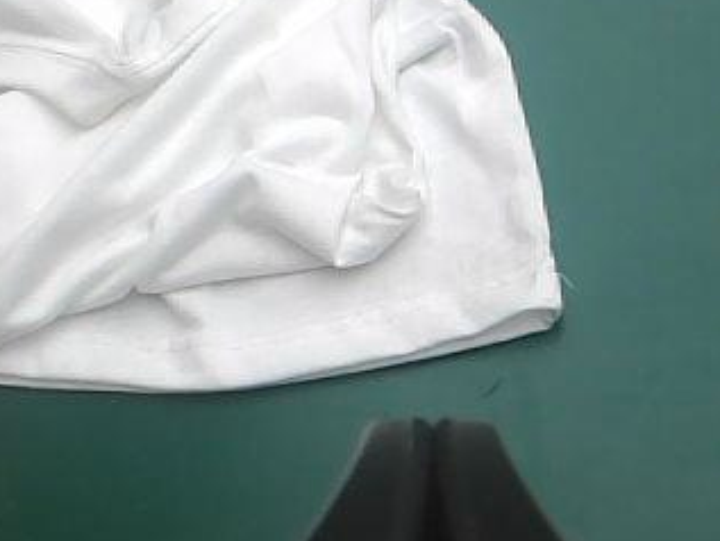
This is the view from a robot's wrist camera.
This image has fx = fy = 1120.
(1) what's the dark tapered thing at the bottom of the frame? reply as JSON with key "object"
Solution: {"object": "gripper"}
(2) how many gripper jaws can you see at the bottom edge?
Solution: Two jaws
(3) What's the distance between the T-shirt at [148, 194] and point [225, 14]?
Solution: Roughly 78 mm in a straight line.
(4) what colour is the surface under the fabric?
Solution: The surface is dark green.
